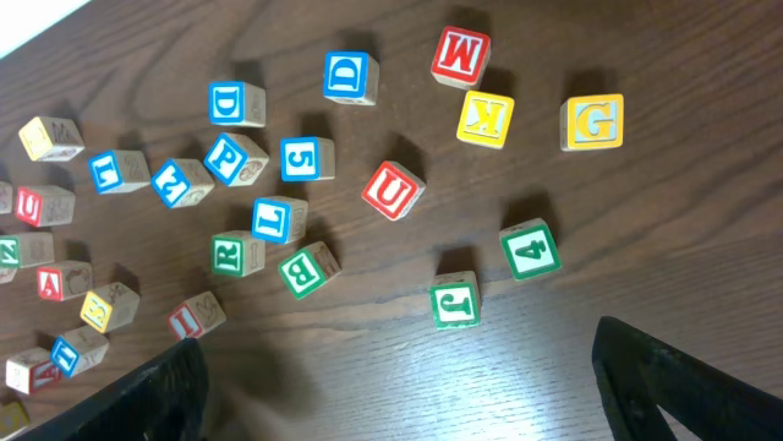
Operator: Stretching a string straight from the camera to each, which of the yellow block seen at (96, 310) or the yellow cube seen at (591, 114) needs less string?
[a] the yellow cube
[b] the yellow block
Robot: [a]
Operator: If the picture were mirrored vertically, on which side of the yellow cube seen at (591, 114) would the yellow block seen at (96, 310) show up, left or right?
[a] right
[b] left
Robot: [b]
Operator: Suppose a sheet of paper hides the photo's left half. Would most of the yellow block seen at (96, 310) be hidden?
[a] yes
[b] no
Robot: [a]
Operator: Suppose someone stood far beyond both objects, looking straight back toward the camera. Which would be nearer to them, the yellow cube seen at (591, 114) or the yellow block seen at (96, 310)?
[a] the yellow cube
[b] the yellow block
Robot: [b]
